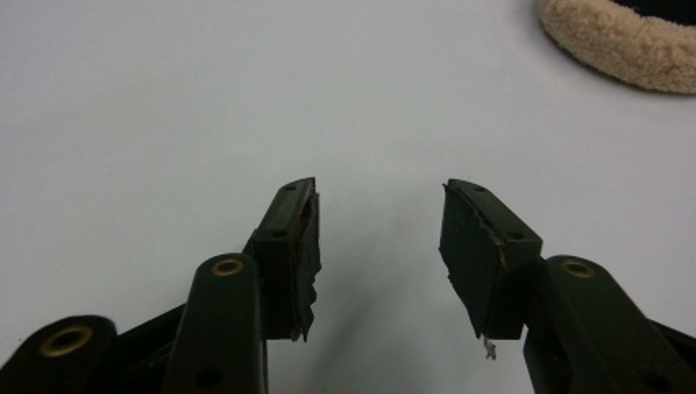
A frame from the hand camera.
Could you estimate how far pixel (x=222, y=245) is from the camera in inches?
5.8 in from the camera.

From the camera, how far is pixel (x=384, y=375) in inches?
I'd say 4.7 in.

which of pixel (x=329, y=20) and pixel (x=504, y=263) does the camera see from farther away
Pixel (x=329, y=20), I'd say.

What is the Euclidean distance between pixel (x=478, y=91) and pixel (x=384, y=375) in inches?
That's roughly 5.9 in.

Work out how far pixel (x=471, y=28) is from the camera's viewpoint. Measure in inches.
Estimated at 8.7 in.

What's the distance between pixel (x=222, y=245) and pixel (x=471, y=28) in inches?
About 7.6 in.

